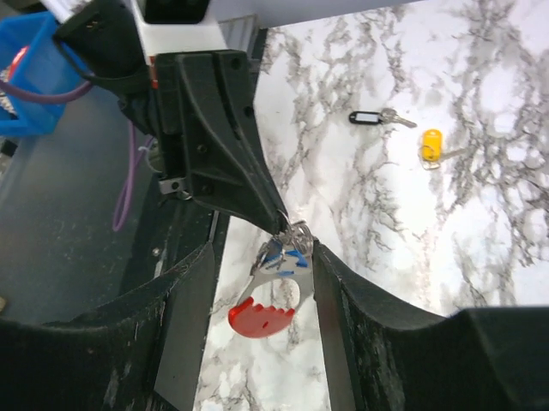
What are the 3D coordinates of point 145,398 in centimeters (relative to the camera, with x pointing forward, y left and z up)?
(7.3, 2.9, -4.2)

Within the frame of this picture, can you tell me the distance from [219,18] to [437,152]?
0.515m

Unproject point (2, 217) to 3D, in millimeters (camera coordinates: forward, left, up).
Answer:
(637, 526, -20)

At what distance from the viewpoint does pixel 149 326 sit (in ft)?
0.247

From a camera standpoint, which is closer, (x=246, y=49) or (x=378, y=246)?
(x=378, y=246)

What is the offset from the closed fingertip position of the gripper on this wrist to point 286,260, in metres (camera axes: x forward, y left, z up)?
(0.054, -0.012, -0.012)

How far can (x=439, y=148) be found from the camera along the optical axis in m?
0.421

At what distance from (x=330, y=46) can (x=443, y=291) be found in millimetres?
417

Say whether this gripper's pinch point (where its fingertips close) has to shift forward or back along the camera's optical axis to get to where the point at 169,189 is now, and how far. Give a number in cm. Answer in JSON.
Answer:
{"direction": "forward", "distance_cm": 9.6}

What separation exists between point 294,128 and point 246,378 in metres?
0.346

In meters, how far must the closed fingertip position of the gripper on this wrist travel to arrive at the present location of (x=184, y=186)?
0.124

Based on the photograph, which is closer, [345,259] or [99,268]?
[345,259]

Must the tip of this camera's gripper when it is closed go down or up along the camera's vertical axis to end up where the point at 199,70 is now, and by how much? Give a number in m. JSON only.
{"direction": "up", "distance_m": 0.104}

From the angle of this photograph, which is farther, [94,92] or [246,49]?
[94,92]

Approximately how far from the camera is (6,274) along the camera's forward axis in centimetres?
57.3

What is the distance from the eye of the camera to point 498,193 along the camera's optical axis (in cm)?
38.4

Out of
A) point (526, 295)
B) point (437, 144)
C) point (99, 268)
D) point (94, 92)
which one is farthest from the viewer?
point (94, 92)

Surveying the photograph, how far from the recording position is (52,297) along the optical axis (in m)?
0.521

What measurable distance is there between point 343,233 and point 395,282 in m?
0.085

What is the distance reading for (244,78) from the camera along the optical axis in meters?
0.225

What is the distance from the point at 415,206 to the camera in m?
0.407

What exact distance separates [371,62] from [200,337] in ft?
1.665

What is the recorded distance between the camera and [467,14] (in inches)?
19.62

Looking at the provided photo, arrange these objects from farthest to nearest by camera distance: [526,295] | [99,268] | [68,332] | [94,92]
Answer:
1. [94,92]
2. [99,268]
3. [526,295]
4. [68,332]

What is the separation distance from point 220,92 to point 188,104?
0.88 inches

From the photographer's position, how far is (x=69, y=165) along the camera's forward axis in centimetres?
63.5

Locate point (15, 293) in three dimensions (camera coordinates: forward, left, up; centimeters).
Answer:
(54.8, 43.0, -14.2)
